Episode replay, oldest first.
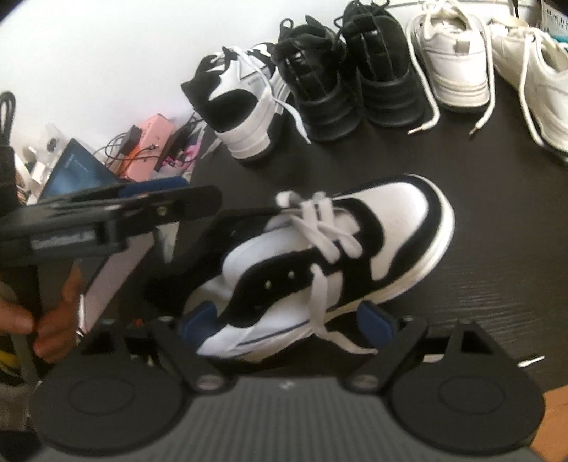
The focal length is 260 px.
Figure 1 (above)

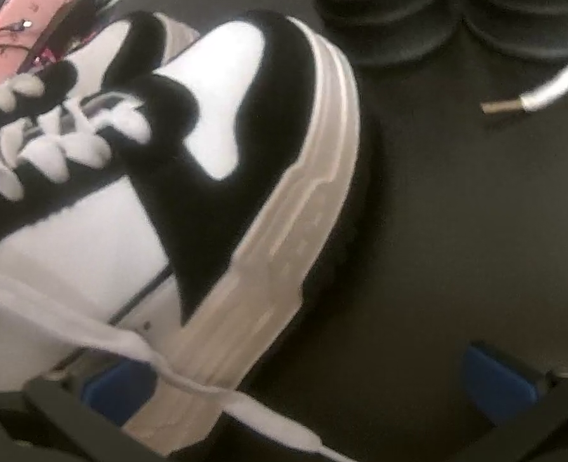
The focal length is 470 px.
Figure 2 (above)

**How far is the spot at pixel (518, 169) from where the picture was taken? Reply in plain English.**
The camera depth at the spot at pixel (518, 169) is 183 mm.

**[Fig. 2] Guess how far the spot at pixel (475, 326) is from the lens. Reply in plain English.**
The spot at pixel (475, 326) lies at roughly 165 mm from the camera.

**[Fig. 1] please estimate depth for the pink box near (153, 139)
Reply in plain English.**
Measured from the camera, the pink box near (153, 139) is 524 mm away.

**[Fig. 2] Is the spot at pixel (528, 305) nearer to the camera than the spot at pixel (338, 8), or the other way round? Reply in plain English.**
The nearer to the camera, of the spot at pixel (338, 8) and the spot at pixel (528, 305), is the spot at pixel (528, 305).

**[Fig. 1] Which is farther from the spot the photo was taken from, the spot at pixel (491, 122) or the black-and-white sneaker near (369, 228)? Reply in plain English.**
Between the spot at pixel (491, 122) and the black-and-white sneaker near (369, 228), the one lying at greater depth is the spot at pixel (491, 122).

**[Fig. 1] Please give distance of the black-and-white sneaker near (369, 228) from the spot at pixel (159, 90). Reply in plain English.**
distance from the black-and-white sneaker near (369, 228) to the spot at pixel (159, 90) is roughly 560 mm

